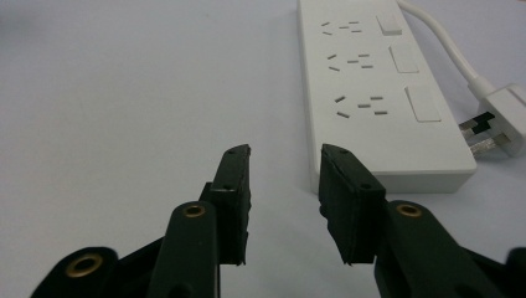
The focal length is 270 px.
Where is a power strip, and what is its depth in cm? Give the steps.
Position in the image: (378, 113)
Opposite edges: (306, 101), (440, 91)
Size in pixels = sqrt((440 - 306)**2 + (101 - 91)**2) = 134 px
True size ~ 8.6 cm
Depth = focal length * true size / size in pixels = 270 * 8.6 / 134 = 17.3 cm
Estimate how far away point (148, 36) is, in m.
0.288
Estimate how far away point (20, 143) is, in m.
0.215
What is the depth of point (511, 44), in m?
0.231
